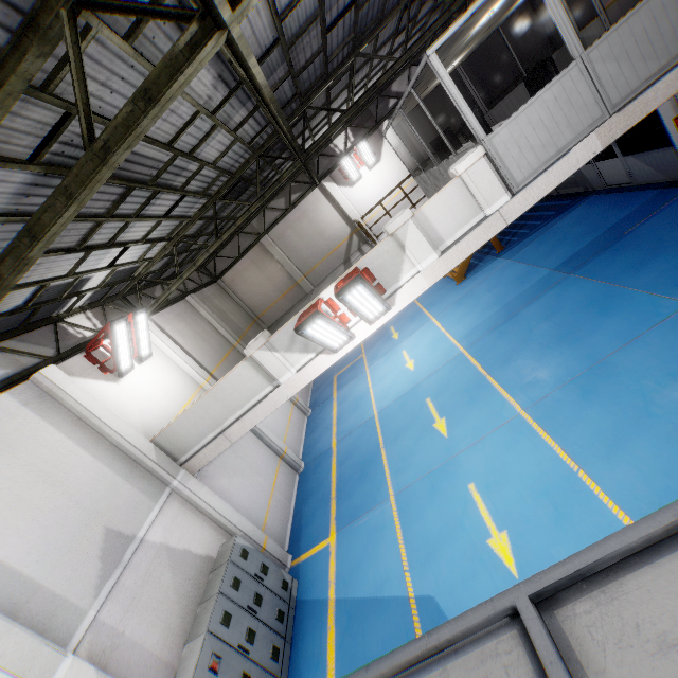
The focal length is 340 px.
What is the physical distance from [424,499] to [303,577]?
3904 mm

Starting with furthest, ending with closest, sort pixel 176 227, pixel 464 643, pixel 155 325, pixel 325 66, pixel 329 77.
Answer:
pixel 155 325 → pixel 176 227 → pixel 329 77 → pixel 325 66 → pixel 464 643

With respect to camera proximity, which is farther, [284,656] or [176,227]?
[176,227]

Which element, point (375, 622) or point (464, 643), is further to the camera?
point (375, 622)

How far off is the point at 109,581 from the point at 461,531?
6.72 metres

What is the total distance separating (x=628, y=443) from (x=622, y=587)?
20.6 feet

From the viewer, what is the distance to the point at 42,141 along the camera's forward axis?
418cm

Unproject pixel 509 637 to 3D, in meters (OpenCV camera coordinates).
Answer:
(0.68, 1.19, 1.35)

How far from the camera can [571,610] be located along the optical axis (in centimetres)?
129

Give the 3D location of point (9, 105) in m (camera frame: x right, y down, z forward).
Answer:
(-3.22, -2.28, 3.31)

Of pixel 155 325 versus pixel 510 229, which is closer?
pixel 155 325

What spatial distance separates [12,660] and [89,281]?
24.7 feet

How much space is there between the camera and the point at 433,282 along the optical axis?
7.22 m

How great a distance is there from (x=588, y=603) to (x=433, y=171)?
10396mm

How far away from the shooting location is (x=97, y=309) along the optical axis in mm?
10414

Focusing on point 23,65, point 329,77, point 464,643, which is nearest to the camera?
point 464,643

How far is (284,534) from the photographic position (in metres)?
10.5

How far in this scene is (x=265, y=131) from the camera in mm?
9484

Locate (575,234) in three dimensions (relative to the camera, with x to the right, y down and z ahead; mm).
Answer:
(8725, -3845, 12492)

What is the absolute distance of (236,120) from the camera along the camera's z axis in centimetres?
761

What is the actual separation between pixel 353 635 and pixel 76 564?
5336 millimetres

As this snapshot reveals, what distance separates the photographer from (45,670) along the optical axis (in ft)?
15.6

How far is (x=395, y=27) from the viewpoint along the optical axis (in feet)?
34.2
